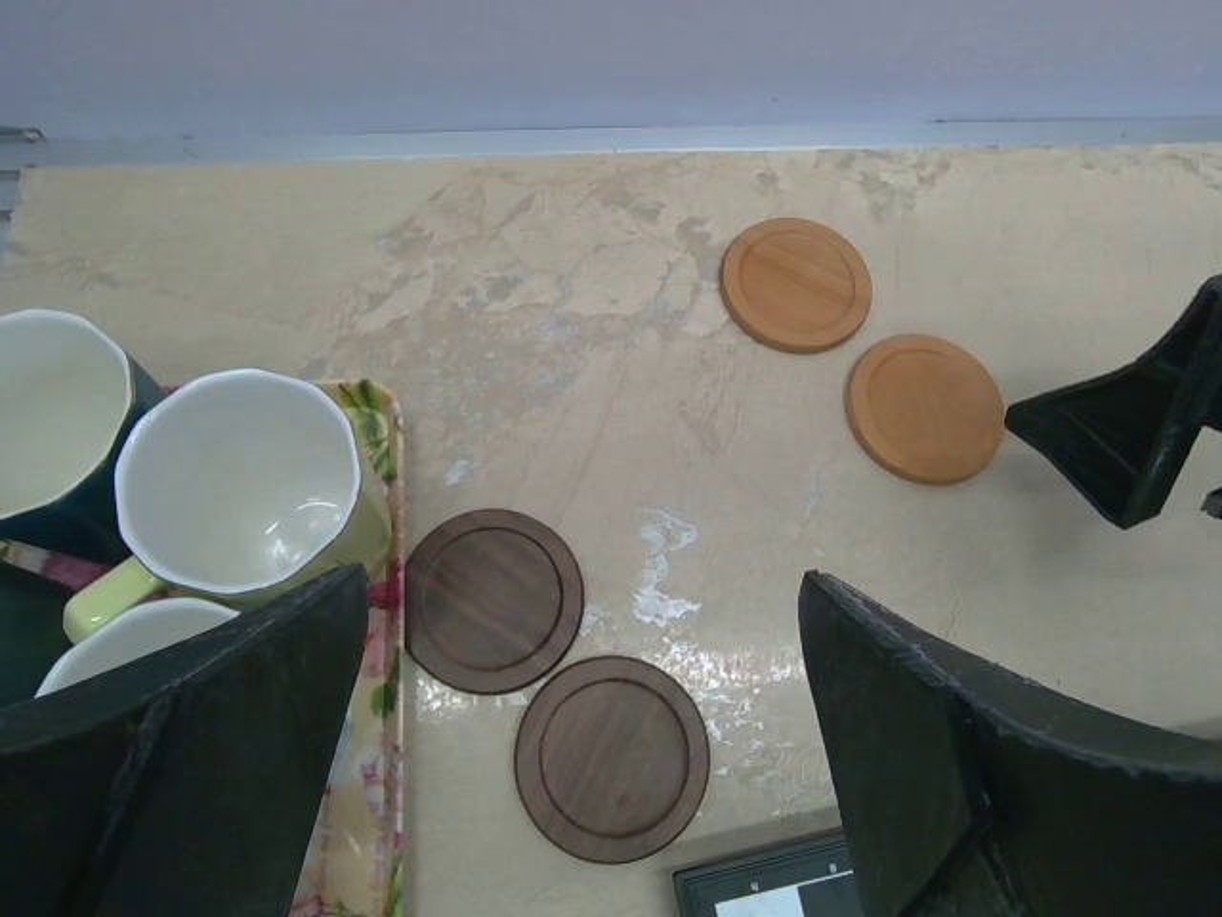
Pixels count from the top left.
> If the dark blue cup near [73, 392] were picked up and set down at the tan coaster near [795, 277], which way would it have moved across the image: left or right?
right
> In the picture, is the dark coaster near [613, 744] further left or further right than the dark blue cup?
right
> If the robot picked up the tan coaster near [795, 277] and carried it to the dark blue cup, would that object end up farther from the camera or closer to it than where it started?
closer
